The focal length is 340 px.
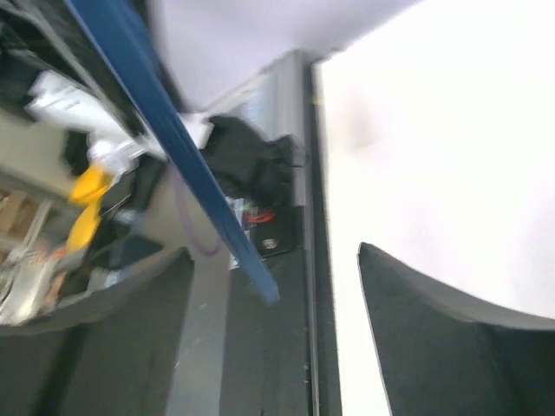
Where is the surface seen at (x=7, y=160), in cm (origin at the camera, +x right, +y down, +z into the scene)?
(-172.7, -33.1, 213.3)

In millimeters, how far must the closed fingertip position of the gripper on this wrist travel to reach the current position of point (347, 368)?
250

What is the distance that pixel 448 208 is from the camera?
344mm

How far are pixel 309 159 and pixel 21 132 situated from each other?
249.4 cm

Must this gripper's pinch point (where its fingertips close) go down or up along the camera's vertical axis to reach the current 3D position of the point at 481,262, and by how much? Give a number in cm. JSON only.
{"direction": "down", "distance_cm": 2.8}

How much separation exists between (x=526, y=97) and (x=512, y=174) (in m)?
0.09

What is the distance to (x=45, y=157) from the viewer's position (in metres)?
2.32

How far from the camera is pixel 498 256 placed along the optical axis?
0.30 m

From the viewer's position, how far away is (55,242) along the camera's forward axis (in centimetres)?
248.4

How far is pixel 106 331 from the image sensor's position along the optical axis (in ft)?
0.25

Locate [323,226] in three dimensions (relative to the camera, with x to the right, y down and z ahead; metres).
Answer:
(0.057, 0.018, 0.435)

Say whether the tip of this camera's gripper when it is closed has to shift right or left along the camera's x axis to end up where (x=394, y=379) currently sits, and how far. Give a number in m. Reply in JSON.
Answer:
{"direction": "right", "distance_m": 0.038}

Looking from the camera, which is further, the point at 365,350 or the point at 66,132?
the point at 66,132

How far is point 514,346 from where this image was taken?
5.2cm

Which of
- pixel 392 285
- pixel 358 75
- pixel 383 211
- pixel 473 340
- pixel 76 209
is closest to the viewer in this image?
pixel 473 340

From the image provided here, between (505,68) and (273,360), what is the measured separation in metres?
0.42

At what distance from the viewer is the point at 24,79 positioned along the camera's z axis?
0.35m

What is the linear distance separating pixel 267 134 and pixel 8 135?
2362mm

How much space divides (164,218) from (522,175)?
1.932 ft

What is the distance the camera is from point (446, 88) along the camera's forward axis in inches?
15.85

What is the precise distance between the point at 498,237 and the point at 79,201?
8.559ft

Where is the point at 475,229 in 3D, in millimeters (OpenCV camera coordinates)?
(188, 16, 320)

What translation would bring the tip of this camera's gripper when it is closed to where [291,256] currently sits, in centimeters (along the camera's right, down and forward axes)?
(1.9, 3.9, 29.1)

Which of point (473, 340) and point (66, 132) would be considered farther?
point (66, 132)

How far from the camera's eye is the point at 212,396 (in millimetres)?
428

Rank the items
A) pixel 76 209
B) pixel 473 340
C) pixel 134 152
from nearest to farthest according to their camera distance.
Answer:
1. pixel 473 340
2. pixel 134 152
3. pixel 76 209

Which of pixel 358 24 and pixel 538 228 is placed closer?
pixel 538 228
